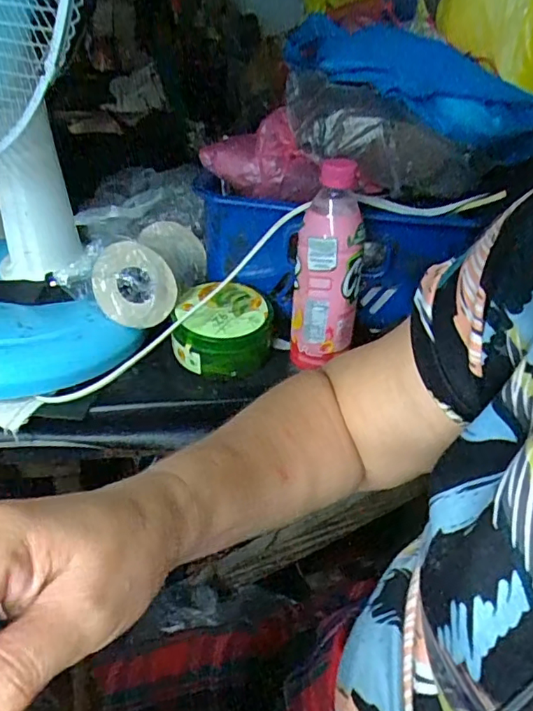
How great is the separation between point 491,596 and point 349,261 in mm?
332

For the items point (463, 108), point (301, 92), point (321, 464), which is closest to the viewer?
point (321, 464)

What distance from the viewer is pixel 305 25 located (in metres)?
0.611

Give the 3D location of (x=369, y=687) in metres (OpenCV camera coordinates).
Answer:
(0.051, 0.165, 0.273)

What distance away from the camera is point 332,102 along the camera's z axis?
53.8 centimetres

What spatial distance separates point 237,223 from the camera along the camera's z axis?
564 mm

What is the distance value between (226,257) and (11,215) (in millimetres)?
227

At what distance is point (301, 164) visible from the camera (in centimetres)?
57.4

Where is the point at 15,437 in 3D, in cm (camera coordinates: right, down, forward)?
(-23.4, 7.6, 51.0)

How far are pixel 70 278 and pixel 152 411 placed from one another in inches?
6.06

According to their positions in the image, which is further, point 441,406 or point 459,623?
point 441,406

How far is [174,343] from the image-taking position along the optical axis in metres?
0.547

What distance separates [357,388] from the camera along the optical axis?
34.1cm

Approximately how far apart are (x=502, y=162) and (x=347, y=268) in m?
0.197

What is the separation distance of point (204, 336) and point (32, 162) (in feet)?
0.814

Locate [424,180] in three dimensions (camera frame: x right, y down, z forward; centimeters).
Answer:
(15.8, -17.4, 54.9)

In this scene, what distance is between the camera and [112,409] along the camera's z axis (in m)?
0.531

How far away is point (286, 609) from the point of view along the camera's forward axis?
46.2 cm

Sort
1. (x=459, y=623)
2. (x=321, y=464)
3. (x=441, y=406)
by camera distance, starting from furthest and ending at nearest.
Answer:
1. (x=321, y=464)
2. (x=441, y=406)
3. (x=459, y=623)

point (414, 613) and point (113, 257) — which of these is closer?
point (414, 613)

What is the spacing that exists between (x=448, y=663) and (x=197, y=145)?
109.1 cm

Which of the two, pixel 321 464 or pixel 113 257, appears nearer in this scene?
pixel 321 464

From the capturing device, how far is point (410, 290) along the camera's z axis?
23.34 inches
